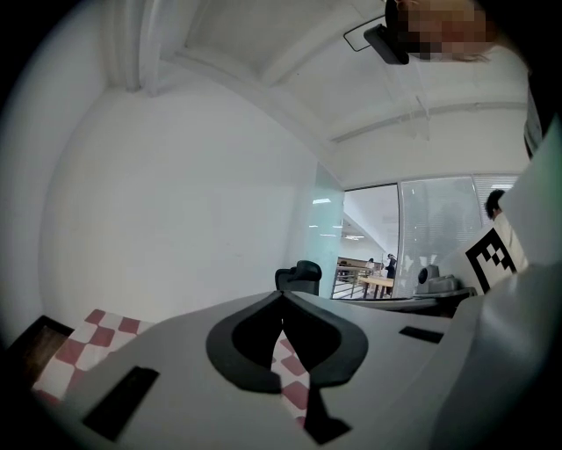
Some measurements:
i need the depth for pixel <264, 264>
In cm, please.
126 cm
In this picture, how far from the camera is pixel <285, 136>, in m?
1.42 m
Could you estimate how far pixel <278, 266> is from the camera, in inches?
54 in
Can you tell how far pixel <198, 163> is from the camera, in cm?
87 cm
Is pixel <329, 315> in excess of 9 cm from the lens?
no
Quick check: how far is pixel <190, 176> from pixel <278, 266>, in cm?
115 cm
